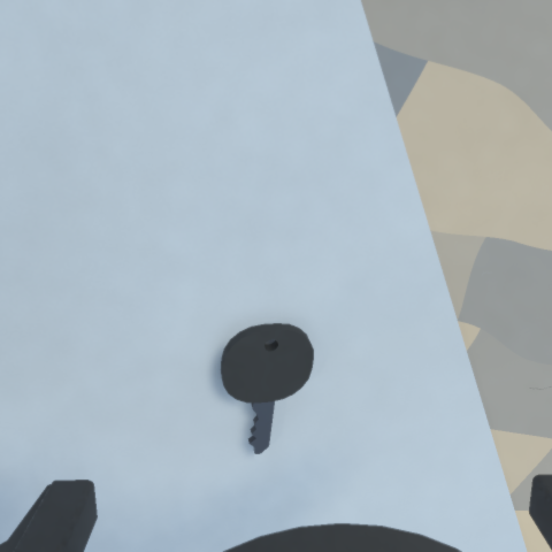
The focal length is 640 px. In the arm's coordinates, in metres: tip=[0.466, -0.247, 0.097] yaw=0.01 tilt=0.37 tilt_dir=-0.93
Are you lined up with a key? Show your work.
Key: pixel (266, 372)
Spot straight below the gripper: (276, 392)
Error right in the image ≈ -0.003 m
Error up in the image ≈ 0.008 m
Image right, in the arm's axes = (cos(yaw), sin(yaw)) = (cos(0.01), sin(0.01)) = (1.000, 0.010)
Image up, in the arm's axes = (-sin(yaw), cos(yaw)) = (-0.010, 1.000)
Move = error right · image right + error up · image up = -0.003 · (1.000, 0.010) + 0.008 · (-0.010, 1.000) = (-0.003, 0.008) m
Goal = tip + move = (0.466, -0.247) + (-0.003, 0.008) = (0.463, -0.239) m
Distance to move = √((-0.003)² + 0.008²) = 0.009 m
Lined up (within 0.02 m)? 0.009 < 0.02, so yes
